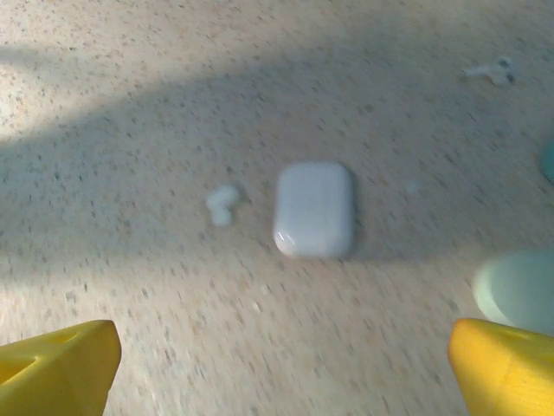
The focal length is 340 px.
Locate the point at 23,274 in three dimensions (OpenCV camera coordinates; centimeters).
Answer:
(-16.0, 4.0, 21.1)

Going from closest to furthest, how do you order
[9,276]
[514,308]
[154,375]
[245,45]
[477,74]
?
1. [514,308]
2. [154,375]
3. [9,276]
4. [477,74]
5. [245,45]

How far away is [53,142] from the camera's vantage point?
247 millimetres

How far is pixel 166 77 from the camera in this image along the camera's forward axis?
26.0 centimetres

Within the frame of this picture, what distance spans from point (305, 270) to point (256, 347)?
50mm

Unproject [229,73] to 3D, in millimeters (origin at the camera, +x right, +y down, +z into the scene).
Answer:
(-37, -105, 256)

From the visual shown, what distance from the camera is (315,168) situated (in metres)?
0.205

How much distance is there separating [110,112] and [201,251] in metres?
0.134

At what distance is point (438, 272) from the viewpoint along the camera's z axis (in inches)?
7.50

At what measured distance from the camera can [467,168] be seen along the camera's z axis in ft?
0.695

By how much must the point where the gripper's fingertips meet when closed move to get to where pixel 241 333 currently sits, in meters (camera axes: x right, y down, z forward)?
(-0.022, 0.033, 0.095)

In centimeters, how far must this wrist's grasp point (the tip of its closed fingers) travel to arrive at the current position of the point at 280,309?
10.0

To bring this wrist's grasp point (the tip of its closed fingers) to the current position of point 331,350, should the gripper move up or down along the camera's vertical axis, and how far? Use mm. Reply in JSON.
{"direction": "down", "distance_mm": 40}

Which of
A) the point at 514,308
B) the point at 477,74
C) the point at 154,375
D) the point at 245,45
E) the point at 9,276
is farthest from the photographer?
the point at 245,45

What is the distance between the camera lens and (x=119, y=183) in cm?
22.9

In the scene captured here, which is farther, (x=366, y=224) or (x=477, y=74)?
(x=477, y=74)

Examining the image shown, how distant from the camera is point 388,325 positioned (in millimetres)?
183

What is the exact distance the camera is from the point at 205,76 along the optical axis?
0.842 ft

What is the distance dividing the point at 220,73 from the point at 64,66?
13.2cm

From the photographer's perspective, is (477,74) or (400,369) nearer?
(400,369)

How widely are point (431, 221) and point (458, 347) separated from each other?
124 mm

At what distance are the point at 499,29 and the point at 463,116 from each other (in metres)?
0.085

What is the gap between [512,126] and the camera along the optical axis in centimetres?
21.9

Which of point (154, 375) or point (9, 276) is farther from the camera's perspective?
point (9, 276)

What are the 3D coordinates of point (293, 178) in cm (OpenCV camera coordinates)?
(0.9, -2.0, 20.4)

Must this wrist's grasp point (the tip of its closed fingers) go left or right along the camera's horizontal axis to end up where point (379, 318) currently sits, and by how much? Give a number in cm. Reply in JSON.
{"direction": "right", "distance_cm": 5.4}

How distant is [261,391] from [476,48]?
27.0cm
